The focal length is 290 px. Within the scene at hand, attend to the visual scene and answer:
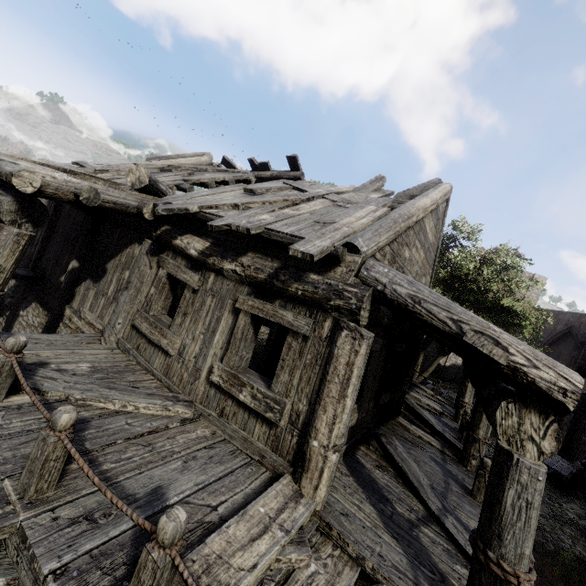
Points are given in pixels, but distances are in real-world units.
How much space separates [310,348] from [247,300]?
4.06ft

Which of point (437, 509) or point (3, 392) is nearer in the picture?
point (3, 392)

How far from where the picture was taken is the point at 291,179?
1072cm

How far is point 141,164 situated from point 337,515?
434 inches

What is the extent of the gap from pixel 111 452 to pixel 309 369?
2.46m

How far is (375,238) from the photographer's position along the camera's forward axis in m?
4.26

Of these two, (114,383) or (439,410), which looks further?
(439,410)

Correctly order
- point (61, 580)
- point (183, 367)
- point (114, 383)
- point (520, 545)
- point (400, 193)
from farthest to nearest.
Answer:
point (400, 193) > point (183, 367) > point (114, 383) > point (520, 545) > point (61, 580)

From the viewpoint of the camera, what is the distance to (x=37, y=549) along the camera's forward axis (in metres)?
2.19

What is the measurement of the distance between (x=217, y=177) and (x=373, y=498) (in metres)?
8.13

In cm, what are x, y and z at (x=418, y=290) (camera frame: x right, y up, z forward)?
(150, 3, 349)

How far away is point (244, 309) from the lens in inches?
176

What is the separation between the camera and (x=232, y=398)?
14.5ft

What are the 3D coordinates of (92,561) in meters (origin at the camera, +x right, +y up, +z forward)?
(-1.53, -2.05, 2.24)

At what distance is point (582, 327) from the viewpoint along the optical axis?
934 inches

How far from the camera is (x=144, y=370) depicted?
5375 mm

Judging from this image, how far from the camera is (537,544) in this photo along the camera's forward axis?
7961mm

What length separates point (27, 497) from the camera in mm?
2479

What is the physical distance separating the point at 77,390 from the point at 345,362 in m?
3.62

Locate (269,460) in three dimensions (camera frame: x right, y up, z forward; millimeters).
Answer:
(-310, -2219, 3891)

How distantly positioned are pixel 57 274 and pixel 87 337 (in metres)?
3.20

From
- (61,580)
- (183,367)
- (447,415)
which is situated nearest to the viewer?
(61,580)

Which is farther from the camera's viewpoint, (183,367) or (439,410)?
(439,410)
